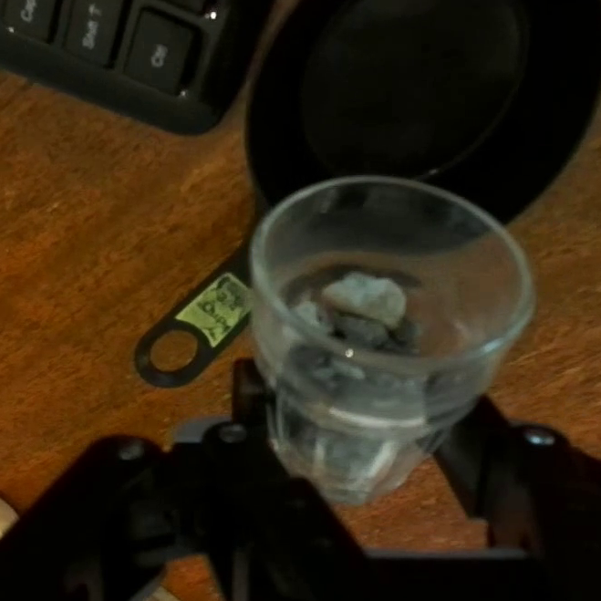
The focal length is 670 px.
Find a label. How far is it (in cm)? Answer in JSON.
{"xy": [214, 313], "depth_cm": 21.5}
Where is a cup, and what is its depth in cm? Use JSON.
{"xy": [393, 281], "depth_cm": 15.3}
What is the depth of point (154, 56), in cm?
19.5
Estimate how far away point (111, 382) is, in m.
0.288
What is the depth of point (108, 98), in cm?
20.7
